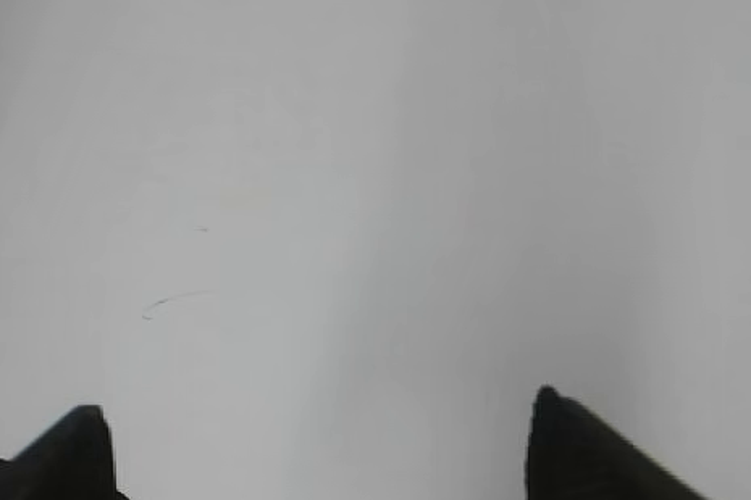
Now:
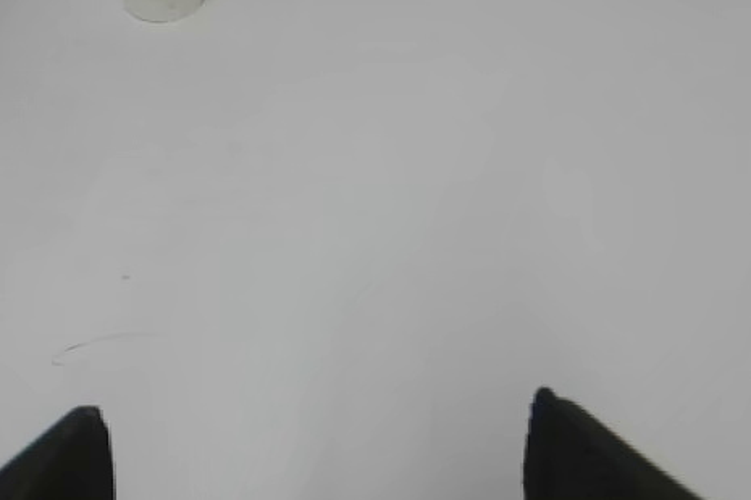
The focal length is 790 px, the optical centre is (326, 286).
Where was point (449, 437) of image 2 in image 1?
[512, 422]
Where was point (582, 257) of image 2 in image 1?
[669, 238]
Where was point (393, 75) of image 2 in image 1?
out of view
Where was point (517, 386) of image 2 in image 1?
[582, 375]
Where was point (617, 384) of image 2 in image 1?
[679, 380]
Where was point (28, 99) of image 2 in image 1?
[115, 12]
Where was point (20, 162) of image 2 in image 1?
[113, 93]
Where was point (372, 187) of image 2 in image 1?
[463, 142]
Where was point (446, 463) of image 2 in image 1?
[506, 447]
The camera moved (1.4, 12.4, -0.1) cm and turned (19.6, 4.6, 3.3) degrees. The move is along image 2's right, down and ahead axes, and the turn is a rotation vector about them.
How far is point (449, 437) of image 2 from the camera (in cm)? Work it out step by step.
Same point in image 1: (512, 422)
Lens distortion: small
Corrected for the turn = (512, 422) rotated by (-19.6, -4.6, -3.3) degrees = (481, 714)
Shift in y = 714 - 437 = 277 px
Pixels from centre = 714 - 286 = 428 px
Depth = (focal length * move down - pixels from centre * move ahead) / shift = (790 * 12.4 - 428 * (-0.1)) / 277 = (9796 - (-42.8)) / 277 = 9838.8 / 277 = 35.5 cm
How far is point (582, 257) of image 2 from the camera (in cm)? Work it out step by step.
Same point in image 1: (669, 238)
Lens distortion: small
Corrected for the turn = (669, 238) rotated by (-19.6, -4.6, -3.3) degrees = (610, 493)
Shift in y = 493 - 257 = 236 px
Pixels from centre = 493 - 286 = 207 px
Depth = (focal length * move down - pixels from centre * move ahead) / shift = (790 * 12.4 - 207 * (-0.1)) / 236 = (9796 - (-20.7)) / 236 = 9816.7 / 236 = 41.6 cm
